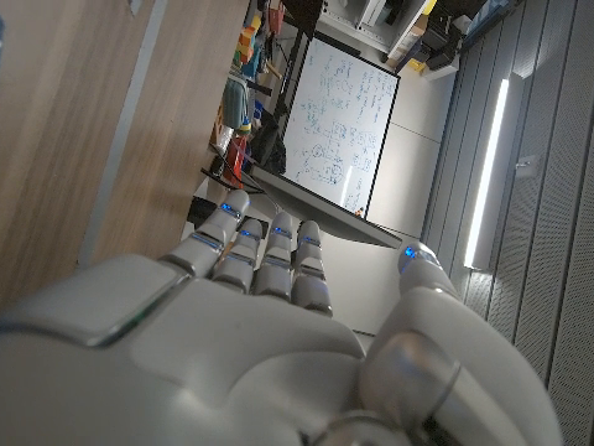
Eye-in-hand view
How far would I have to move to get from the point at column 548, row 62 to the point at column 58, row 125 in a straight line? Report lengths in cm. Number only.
245.5
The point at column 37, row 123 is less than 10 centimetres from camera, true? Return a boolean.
False
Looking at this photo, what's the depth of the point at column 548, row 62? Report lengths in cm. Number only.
162.0
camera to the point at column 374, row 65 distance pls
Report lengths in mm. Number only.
2182
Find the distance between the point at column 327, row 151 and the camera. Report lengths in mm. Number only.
2109
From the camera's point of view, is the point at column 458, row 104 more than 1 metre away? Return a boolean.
True
